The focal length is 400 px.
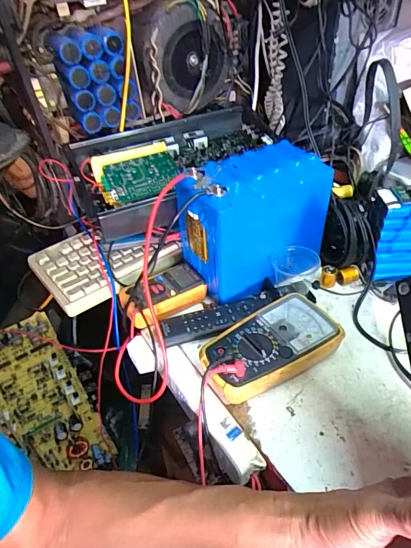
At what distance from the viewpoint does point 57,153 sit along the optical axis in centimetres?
69.8

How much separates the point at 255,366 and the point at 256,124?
48.2 cm

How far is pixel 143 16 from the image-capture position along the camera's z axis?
0.681 m

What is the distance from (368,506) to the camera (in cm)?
27.6

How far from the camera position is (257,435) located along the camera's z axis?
1.376 ft

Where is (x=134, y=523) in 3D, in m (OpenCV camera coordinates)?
(-0.065, 0.229, 0.366)

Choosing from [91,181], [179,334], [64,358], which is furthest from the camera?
[64,358]

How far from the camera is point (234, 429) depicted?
0.427 m

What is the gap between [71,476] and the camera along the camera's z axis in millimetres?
409

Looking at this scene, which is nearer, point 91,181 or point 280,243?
point 280,243

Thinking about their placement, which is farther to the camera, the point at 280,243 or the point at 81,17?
the point at 81,17

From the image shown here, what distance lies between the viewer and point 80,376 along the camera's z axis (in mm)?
717

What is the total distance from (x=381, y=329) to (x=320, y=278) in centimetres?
11.1

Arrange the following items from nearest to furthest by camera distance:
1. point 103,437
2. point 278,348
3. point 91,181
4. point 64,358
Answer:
point 278,348
point 91,181
point 64,358
point 103,437

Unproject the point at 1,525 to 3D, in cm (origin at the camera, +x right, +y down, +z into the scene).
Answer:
(-16.3, 20.1, 31.9)

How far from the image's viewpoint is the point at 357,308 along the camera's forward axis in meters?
0.547

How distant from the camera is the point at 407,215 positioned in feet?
1.703

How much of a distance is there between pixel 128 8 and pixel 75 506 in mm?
719

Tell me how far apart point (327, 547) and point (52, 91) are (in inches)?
28.03

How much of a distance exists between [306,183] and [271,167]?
49mm

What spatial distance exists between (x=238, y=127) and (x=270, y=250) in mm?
330

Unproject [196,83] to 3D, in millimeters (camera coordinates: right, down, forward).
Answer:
(-17, -359, 754)

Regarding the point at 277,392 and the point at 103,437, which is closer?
the point at 277,392
